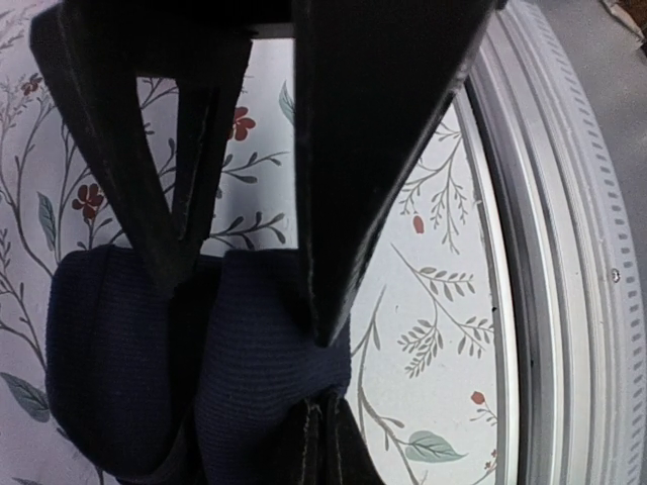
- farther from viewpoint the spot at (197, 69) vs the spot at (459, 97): The spot at (459, 97)
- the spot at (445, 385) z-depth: 5.4 inches
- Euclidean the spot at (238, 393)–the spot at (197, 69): 3.3 inches
